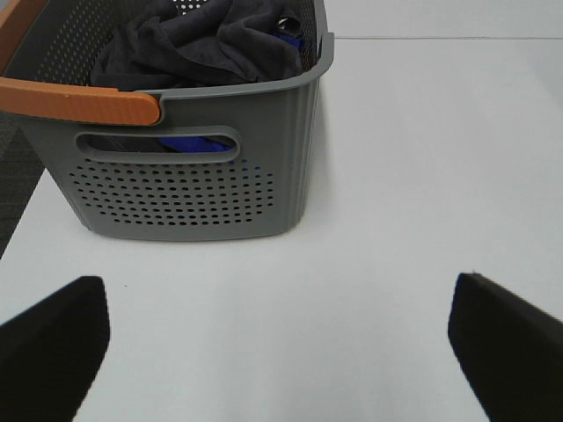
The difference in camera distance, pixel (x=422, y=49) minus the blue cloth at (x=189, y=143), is 24cm.
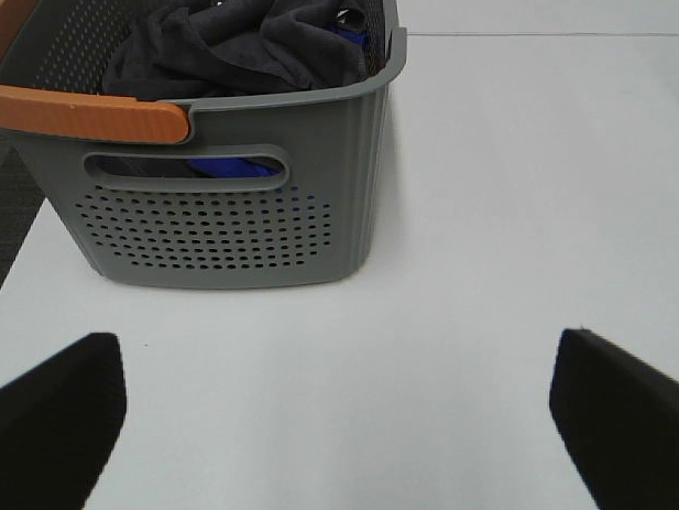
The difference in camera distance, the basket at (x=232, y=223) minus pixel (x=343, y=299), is -7cm.
